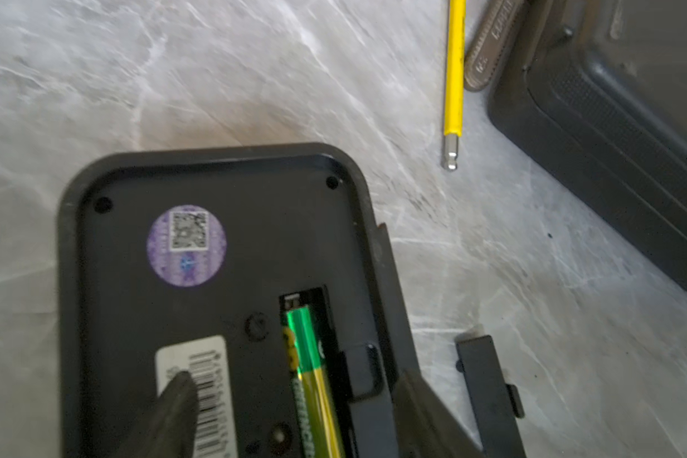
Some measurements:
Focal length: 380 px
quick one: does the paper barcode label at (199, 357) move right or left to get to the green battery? right
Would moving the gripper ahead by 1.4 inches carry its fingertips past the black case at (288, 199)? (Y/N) N
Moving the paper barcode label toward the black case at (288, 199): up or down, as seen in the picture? up
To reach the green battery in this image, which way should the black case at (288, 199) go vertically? down
